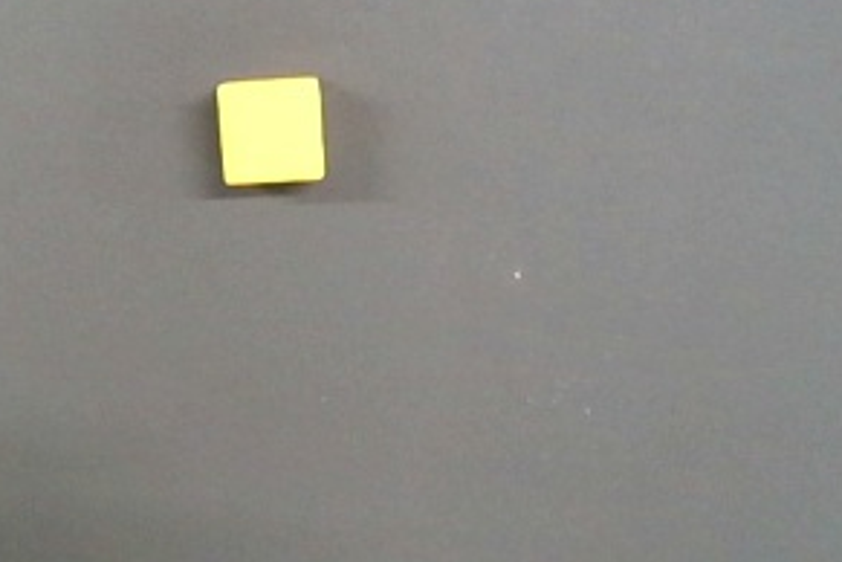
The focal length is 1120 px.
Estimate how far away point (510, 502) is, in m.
0.624
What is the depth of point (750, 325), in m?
0.603
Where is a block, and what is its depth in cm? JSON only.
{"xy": [267, 134], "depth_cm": 54.8}
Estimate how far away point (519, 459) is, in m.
0.620
